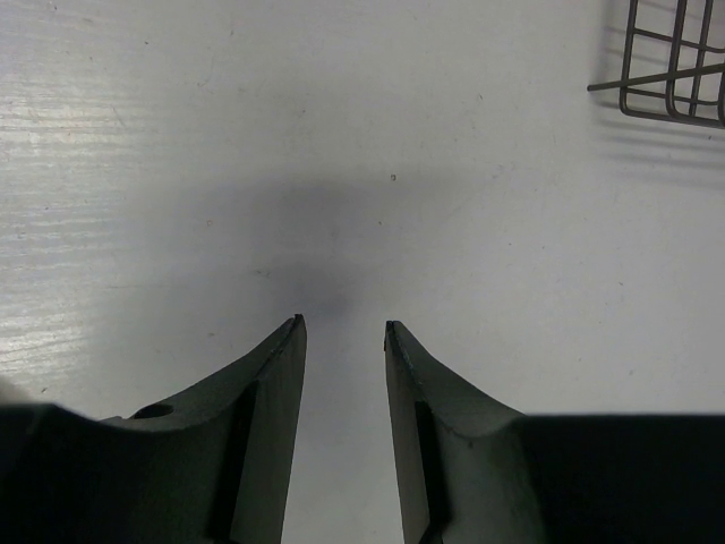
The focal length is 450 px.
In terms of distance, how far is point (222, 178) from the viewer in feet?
0.596

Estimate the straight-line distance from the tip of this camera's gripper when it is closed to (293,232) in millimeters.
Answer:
66

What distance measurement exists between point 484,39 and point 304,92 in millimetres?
100

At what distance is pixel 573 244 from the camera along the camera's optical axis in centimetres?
27.3

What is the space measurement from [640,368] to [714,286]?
0.316 feet

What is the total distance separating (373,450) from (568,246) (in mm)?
168

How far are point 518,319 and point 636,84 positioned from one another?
0.146 m

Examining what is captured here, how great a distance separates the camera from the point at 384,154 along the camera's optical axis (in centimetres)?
21.0

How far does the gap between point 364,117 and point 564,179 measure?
0.133 metres

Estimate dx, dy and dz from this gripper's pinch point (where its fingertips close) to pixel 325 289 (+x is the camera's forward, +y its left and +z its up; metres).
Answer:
(0.061, 0.011, 0.011)

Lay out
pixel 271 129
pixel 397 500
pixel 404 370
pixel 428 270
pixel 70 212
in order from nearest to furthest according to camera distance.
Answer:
pixel 404 370 → pixel 70 212 → pixel 271 129 → pixel 428 270 → pixel 397 500

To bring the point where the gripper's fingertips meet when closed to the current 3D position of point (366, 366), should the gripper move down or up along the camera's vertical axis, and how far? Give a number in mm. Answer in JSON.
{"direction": "down", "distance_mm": 29}

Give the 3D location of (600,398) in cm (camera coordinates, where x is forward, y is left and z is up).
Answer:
(31.6, -17.3, -8.9)

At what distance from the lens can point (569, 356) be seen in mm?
293

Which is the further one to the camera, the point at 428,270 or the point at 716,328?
the point at 716,328

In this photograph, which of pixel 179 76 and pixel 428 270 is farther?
pixel 428 270

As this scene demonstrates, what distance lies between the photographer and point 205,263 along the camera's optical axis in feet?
0.609

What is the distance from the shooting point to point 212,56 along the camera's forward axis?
17.2cm

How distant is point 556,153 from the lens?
25.4 centimetres

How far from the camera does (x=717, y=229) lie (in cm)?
33.5

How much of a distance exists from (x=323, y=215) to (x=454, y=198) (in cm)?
7.3

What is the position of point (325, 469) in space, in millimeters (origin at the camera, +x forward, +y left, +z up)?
(230, 18, -101)

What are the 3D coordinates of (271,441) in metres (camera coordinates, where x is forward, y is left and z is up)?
(0.098, 0.020, -0.037)

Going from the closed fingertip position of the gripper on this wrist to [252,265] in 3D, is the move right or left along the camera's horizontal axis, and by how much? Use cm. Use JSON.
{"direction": "left", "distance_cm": 4.2}

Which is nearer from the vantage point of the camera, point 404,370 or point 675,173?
point 404,370

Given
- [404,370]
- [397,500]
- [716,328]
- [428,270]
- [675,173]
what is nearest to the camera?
[404,370]

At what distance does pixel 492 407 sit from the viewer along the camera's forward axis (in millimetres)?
77
